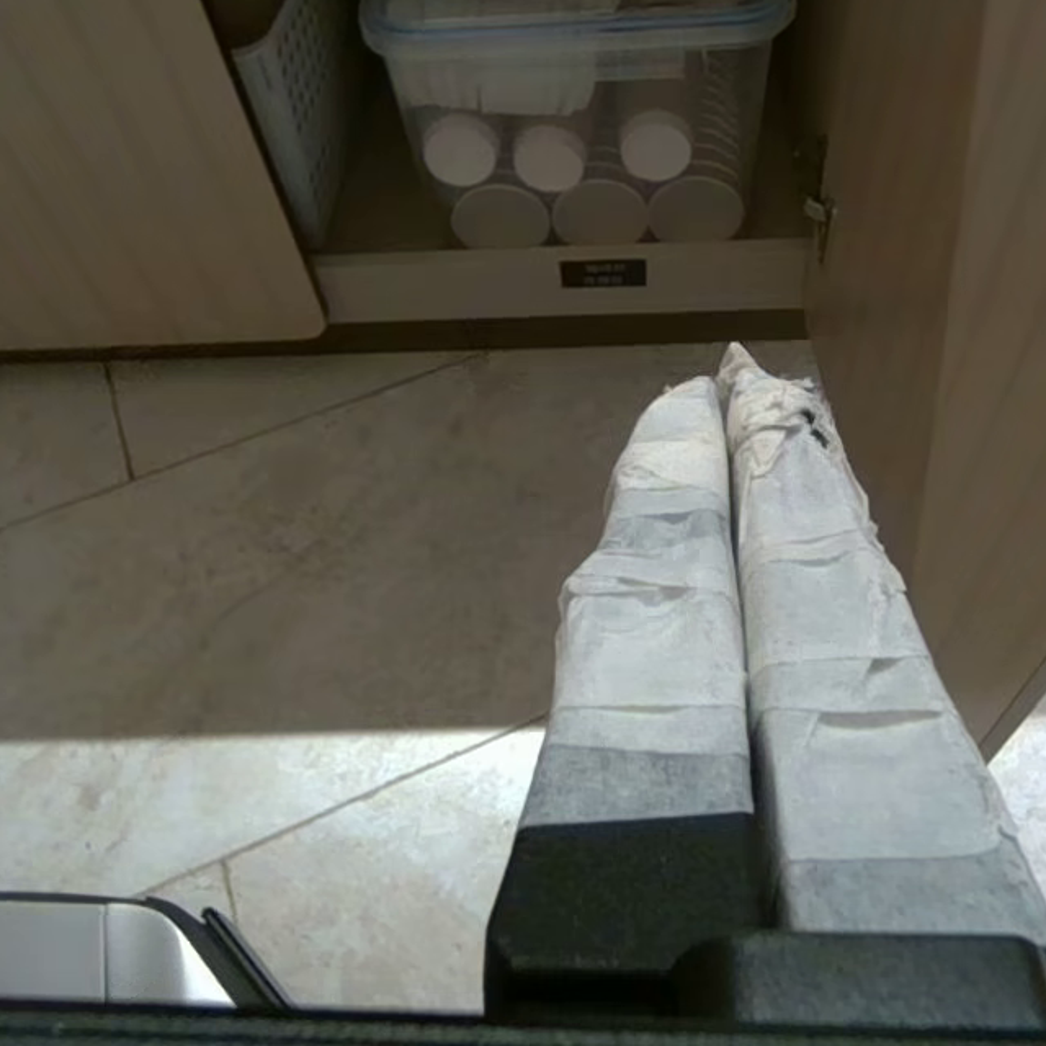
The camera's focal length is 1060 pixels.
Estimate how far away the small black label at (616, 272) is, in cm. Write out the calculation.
Actual span ~ 7.1 cm
Edge pixels: (561, 272), (646, 272)
Span in the image = 646 - 561 = 85 px
Distance = focal length * actual span / span in the image = 1060 * 7.1 / 85 = 88.5 cm
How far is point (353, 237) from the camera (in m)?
0.918
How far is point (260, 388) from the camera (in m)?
0.948
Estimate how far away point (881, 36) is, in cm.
61.5
